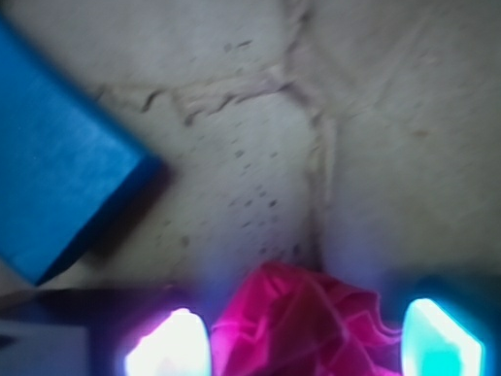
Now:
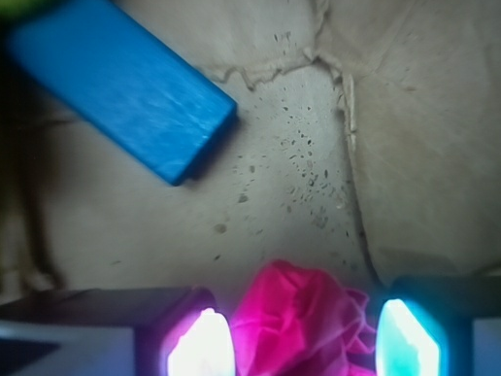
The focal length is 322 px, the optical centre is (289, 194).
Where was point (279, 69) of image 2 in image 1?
[231, 95]
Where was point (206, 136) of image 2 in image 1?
[95, 208]
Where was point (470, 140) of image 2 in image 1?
[497, 208]
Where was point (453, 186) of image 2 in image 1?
[472, 271]
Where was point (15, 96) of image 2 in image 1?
out of view
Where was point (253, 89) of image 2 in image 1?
[191, 123]
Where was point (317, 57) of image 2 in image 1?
[290, 85]
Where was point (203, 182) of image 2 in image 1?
[109, 260]
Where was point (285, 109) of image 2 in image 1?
[239, 154]
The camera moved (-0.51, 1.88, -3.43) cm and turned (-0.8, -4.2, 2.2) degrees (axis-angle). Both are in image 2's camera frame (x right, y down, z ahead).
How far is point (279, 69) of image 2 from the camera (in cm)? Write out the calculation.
Same point in image 1: (231, 95)
Lens distortion: small
Corrected for the turn = (231, 95) rotated by (0.8, 4.2, -2.2) degrees = (251, 93)
Shift in x = 251 - 279 = -28 px
Pixels from centre = 251 - 289 = -38 px
Depth = (focal length × move right - pixels from centre × move ahead) / shift = (322 × (-0.51) - (-38) × (-3.43)) / (-28) = (-164.22 - 130.34) / (-28) = -294.56 / (-28) = 10.5 cm
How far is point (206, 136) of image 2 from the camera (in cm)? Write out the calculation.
Same point in image 1: (95, 208)
Lens distortion: too large to triangulate
Depth by eye ≈ 8.8 cm
